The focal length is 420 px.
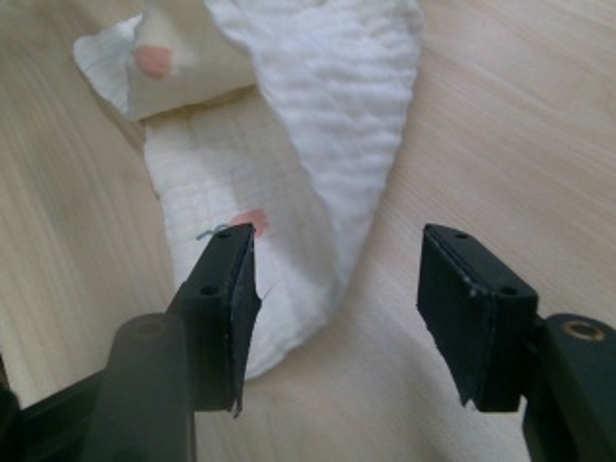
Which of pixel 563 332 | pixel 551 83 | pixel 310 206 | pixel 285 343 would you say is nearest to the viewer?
pixel 563 332

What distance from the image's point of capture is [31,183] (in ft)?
0.643

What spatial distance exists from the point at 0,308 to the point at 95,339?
0.047m

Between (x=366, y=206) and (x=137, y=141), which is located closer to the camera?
(x=366, y=206)

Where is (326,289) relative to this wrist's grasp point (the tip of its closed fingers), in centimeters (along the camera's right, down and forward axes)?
(-0.1, 1.3, 2.7)

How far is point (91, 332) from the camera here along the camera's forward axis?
14.8 cm

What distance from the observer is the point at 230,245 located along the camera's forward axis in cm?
9.0

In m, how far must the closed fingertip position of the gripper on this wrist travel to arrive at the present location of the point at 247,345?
0.038

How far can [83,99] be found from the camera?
0.226 meters

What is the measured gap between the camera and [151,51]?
0.582 feet

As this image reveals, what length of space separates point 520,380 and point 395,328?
64mm

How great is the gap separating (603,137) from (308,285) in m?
0.129

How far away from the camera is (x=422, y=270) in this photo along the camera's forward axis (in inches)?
3.83

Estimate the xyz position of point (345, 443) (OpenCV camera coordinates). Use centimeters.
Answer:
(1.1, 6.0, 11.8)

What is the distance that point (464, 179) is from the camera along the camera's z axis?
16.1cm

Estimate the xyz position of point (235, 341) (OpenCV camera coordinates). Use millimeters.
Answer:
(-13, 19, 74)

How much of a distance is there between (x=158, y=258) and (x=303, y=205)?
6.0 cm

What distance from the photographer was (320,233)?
0.148 m

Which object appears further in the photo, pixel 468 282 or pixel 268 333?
pixel 268 333

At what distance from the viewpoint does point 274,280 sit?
145mm

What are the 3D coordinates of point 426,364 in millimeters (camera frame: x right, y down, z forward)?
(36, 40, 126)

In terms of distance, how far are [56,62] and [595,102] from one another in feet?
0.938

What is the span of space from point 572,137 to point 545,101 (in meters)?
0.022

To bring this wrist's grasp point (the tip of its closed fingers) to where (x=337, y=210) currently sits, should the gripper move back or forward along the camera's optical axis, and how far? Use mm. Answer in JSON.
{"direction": "forward", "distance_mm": 30}

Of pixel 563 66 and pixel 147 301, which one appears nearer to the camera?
pixel 147 301

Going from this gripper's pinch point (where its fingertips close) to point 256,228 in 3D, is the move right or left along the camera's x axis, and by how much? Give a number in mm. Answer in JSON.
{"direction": "left", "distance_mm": 26}

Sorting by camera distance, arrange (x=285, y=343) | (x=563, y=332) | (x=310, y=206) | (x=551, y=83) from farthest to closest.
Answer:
1. (x=551, y=83)
2. (x=310, y=206)
3. (x=285, y=343)
4. (x=563, y=332)
